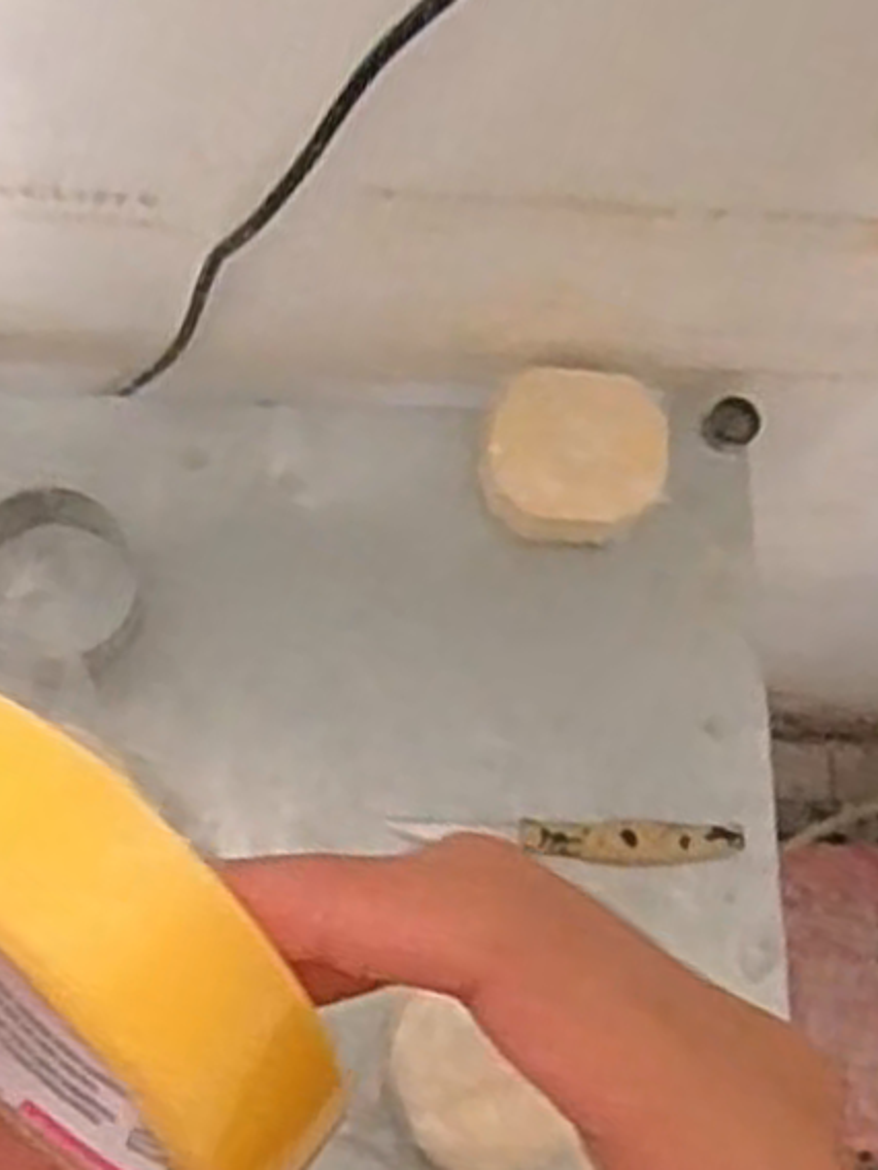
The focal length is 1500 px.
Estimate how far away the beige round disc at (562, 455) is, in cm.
71.4
